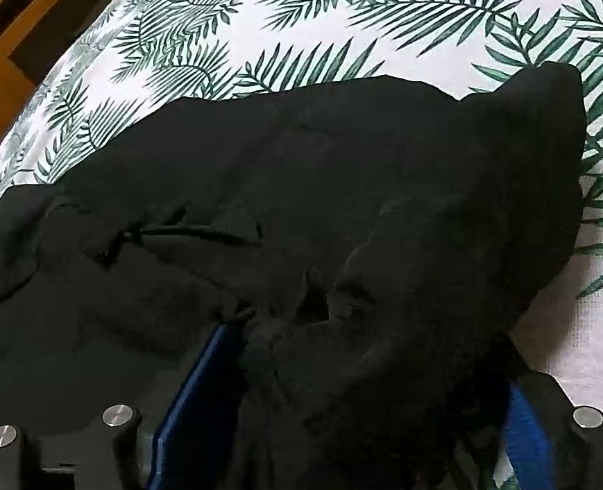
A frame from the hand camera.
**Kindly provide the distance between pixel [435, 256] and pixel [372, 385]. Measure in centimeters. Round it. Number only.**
3

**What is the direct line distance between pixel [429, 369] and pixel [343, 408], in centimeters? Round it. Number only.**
2

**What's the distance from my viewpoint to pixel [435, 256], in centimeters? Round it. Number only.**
9

